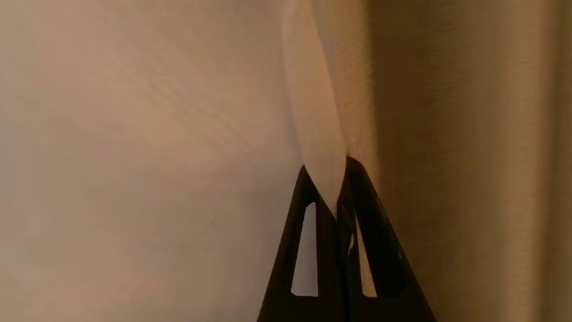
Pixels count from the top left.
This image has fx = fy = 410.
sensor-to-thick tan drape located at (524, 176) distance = 16.0 centimetres
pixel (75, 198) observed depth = 16.8 centimetres
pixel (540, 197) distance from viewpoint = 16.2 centimetres
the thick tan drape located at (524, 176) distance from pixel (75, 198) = 18.2 centimetres
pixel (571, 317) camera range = 17.3 centimetres
